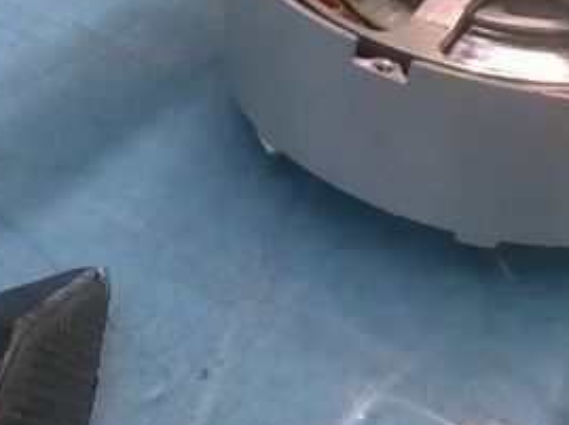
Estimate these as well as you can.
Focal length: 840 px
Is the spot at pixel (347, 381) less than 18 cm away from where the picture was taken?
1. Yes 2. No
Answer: 1
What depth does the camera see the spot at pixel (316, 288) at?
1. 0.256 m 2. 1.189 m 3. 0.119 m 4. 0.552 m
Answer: 3
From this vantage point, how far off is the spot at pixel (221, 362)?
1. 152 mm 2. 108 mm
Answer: 2
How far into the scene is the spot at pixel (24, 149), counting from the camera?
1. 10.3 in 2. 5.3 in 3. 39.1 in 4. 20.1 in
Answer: 2
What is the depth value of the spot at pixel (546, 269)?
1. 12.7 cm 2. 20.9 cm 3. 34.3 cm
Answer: 1
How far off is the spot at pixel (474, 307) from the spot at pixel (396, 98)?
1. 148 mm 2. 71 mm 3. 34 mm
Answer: 3
